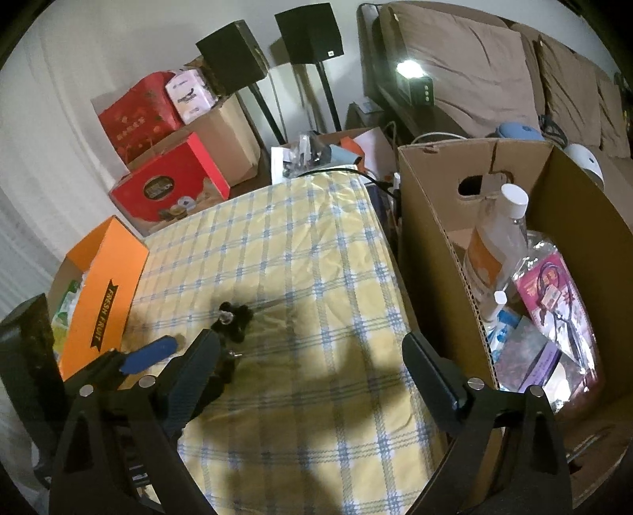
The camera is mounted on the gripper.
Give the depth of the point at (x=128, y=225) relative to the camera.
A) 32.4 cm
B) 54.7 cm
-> B
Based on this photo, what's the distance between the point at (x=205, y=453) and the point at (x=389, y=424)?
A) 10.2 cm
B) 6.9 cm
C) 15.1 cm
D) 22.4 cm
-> C
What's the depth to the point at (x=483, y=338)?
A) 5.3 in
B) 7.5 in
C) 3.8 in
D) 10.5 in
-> C
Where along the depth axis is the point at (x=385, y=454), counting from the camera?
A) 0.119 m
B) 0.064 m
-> A
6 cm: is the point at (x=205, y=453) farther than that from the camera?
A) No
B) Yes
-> B
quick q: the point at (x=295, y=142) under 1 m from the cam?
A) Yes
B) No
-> A
